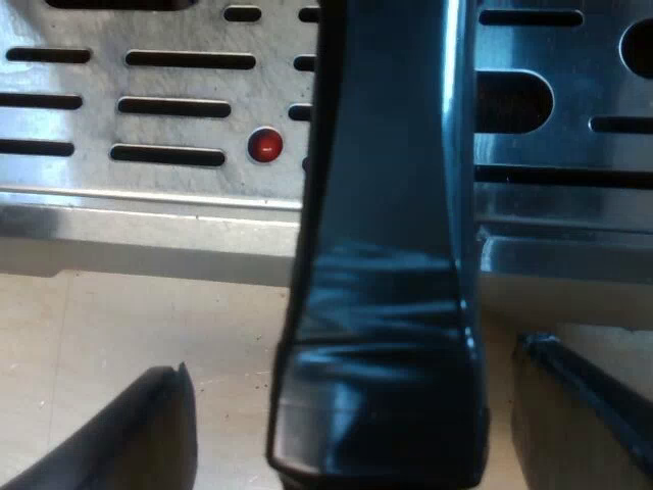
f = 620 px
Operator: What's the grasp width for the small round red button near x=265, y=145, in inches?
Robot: 0.4 in.
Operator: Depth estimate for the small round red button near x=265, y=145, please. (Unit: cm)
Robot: 19.0 cm.
